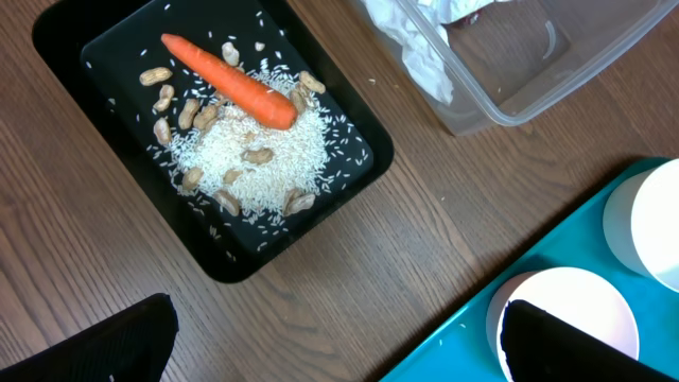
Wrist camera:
Along the gripper's pointing direction, the carrot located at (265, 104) lies ahead of the fingertips by 21.9 cm.
The forward distance from the fingertips along the tool axis to the black tray located at (74, 22) is 25.7 cm.
Measured left/right from the fingertips, the carrot sits 6.2 cm to the left.
To be in line with the black tray located at (74, 22), the fingertips should slide 22.9 cm to the left.
In end-effector coordinates, the vertical delta from the gripper's pointing axis to the black tray located at (74, 22) is 7.4 cm up.
